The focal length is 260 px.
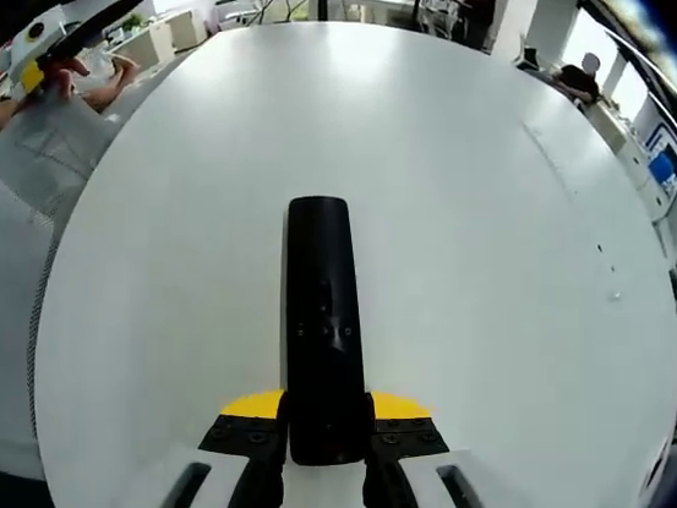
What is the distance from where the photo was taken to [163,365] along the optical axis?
118 millimetres

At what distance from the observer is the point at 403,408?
86 mm

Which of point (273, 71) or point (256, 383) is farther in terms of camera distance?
point (273, 71)

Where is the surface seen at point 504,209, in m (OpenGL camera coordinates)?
(0.146, 0.040, -0.191)

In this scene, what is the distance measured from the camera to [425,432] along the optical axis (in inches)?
2.71

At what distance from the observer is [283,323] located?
138 millimetres

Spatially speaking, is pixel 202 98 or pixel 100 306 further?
pixel 202 98

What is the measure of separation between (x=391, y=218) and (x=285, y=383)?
0.12 meters

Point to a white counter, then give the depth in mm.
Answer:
(482,198), 193 mm

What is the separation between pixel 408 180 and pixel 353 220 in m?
0.06

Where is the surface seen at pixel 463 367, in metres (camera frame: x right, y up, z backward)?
(0.076, -0.066, -0.131)

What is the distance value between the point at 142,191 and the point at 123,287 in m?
0.09

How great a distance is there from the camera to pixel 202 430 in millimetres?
104

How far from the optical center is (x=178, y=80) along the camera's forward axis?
28.9 cm

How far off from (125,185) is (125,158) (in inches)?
2.11

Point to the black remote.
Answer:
(322, 321)

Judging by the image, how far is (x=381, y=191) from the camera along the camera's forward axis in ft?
0.61

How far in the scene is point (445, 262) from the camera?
162mm

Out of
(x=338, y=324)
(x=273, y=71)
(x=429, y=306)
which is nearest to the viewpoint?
(x=338, y=324)
